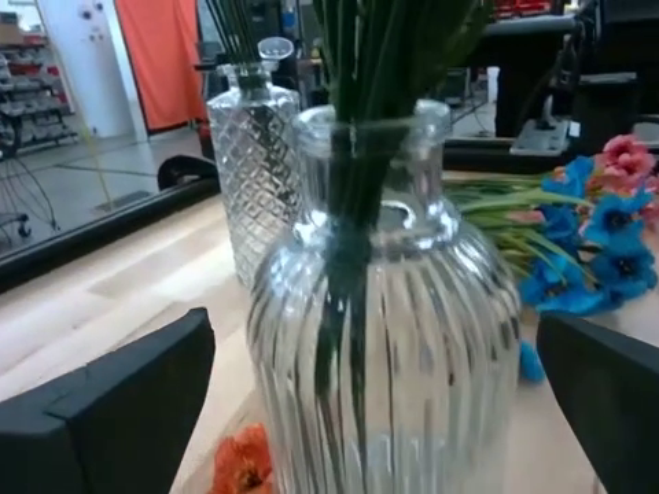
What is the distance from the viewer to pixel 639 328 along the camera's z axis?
21.4cm

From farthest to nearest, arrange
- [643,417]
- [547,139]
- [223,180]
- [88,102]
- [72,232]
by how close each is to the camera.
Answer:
[88,102] > [547,139] > [72,232] > [223,180] > [643,417]

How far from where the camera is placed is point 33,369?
0.228 metres

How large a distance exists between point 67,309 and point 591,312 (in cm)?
30.2

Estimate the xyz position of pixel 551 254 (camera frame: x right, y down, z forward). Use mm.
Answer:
(117, 4, 231)

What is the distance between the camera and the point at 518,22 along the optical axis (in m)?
0.688

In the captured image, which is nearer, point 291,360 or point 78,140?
point 291,360

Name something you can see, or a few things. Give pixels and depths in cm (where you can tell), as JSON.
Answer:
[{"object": "diamond-cut vase", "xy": [246, 151], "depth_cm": 25.4}, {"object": "ribbed glass vase", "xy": [376, 343]}, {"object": "orange petal", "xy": [239, 460], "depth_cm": 15.4}]

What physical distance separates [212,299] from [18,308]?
0.420ft

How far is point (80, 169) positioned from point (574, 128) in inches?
185.58

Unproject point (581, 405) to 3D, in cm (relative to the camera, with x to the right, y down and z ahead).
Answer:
(5.2, 3.2, 8.9)

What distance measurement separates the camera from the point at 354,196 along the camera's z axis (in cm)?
8.2

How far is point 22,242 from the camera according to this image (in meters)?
2.713

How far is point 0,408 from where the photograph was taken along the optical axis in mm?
62

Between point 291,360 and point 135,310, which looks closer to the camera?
point 291,360

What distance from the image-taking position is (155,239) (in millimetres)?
379

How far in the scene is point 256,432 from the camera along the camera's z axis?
6.18 inches

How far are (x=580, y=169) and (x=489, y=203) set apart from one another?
0.095m
